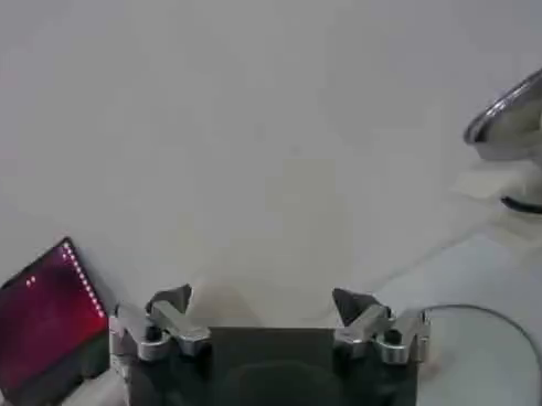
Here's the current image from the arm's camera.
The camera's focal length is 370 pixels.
What's the depth to the point at (388, 139)? Roughly is fine.
=> 66cm
What's the range from the camera to the point at (399, 291)? Roughly is fine.
=> 67cm
Please tell me the depth of the point at (516, 92) as seen from the camera. Roughly is fine.
=> 45cm
How far is the point at (373, 113) from where the picture was taken? Roughly is fine.
=> 66cm
Work out how far the point at (493, 74) is from the camera's viewpoint. Roughly is fine.
=> 62cm
Camera distance of the point at (237, 27)? Roughly is fine.
=> 65cm
What's the straight distance from the point at (399, 291) over to the point at (493, 74)? Roughly is fine.
=> 40cm
Tell me the distance from the camera to the point at (400, 35). Roughly is fine.
=> 62cm
